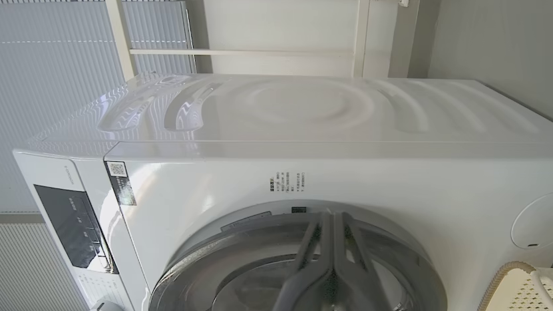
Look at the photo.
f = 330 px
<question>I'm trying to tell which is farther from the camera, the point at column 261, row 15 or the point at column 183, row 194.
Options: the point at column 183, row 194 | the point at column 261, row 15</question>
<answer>the point at column 261, row 15</answer>
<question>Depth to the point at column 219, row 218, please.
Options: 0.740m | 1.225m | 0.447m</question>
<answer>0.447m</answer>
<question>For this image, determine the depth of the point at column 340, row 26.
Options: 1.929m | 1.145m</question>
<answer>1.145m</answer>
